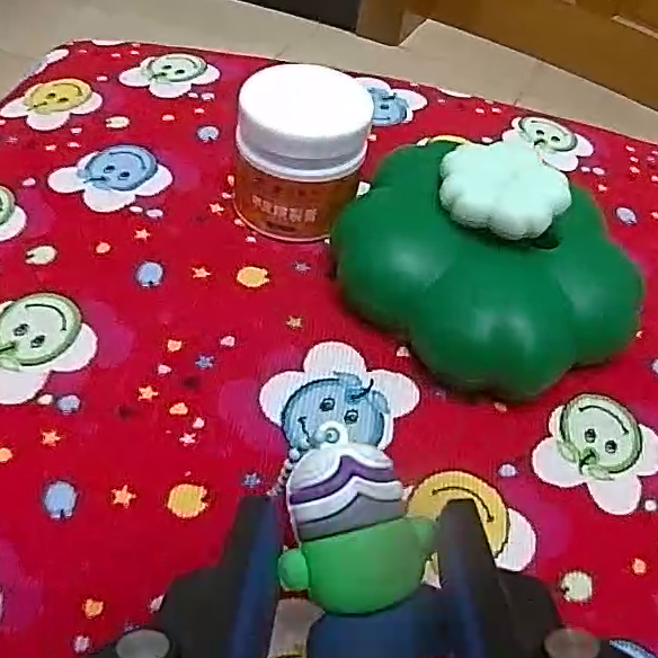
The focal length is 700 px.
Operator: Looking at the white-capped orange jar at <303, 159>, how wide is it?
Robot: 3.9 cm.
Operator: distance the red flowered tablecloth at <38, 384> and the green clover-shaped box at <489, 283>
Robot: 12.0 cm.
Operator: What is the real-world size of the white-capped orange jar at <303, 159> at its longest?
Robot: 5.5 cm.
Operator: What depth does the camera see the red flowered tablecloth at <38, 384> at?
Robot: 16.3 cm.
